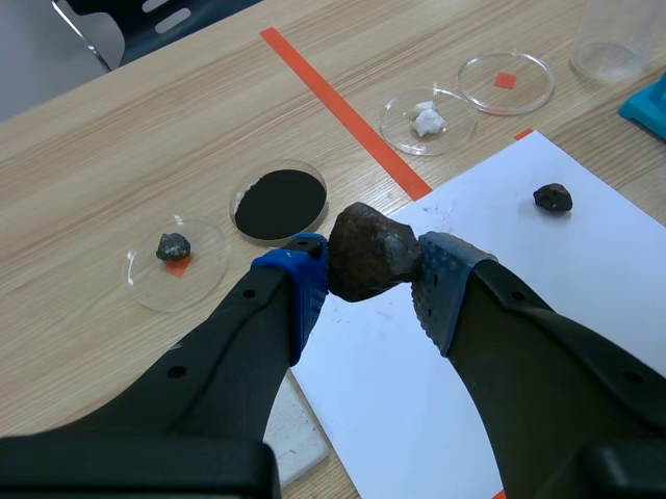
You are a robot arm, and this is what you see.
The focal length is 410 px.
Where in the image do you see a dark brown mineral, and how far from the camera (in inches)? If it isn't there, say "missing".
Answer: <366, 253>, 5.2 inches
